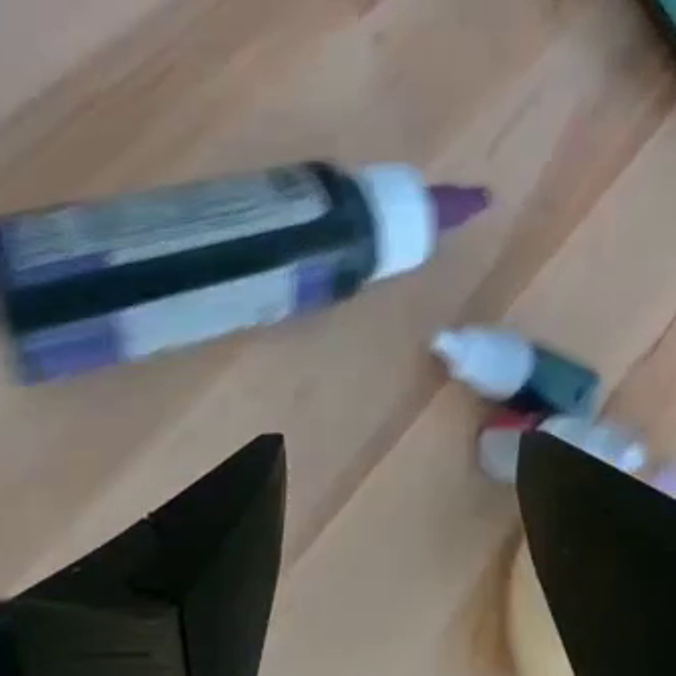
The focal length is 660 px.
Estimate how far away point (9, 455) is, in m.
0.14
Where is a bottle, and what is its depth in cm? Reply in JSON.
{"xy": [131, 274], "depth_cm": 12.5}
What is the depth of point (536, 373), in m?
0.17
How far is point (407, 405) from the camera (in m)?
0.18
